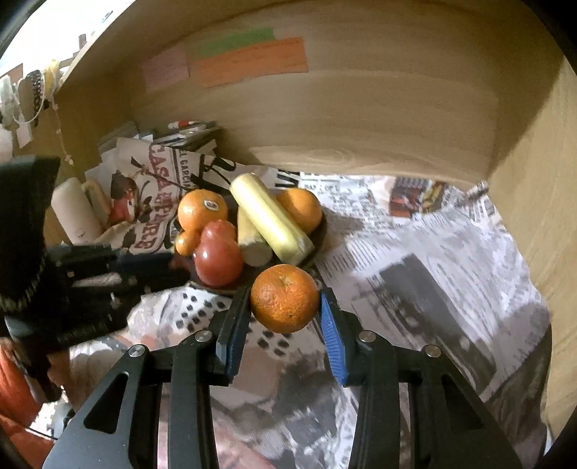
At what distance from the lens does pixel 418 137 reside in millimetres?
284

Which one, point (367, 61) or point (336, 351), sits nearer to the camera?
point (336, 351)

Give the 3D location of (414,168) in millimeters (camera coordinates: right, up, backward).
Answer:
(207, 110, -318)

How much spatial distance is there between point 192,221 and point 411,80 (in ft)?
1.191

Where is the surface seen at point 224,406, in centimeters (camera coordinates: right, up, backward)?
(-4.8, -13.0, -12.8)

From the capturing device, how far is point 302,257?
7.88 inches

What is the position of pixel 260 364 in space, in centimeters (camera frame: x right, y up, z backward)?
(-2.2, -10.4, -15.8)

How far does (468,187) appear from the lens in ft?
0.934

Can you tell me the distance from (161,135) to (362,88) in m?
0.455

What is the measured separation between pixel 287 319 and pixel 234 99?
390 millimetres

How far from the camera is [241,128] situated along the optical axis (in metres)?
0.385

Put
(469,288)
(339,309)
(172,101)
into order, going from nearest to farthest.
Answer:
(339,309) < (469,288) < (172,101)

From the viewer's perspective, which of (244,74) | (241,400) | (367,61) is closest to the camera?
(241,400)

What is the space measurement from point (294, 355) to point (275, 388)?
33 millimetres

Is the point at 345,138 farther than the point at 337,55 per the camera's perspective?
Yes

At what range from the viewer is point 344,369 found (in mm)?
65

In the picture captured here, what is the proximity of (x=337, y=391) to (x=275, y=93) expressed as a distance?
401 millimetres

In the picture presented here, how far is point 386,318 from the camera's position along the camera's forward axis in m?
0.181

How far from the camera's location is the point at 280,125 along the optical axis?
14.13 inches

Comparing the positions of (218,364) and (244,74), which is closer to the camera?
(218,364)

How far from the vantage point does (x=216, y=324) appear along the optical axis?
0.088 meters

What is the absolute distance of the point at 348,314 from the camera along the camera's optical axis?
95mm

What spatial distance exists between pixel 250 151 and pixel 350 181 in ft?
0.641
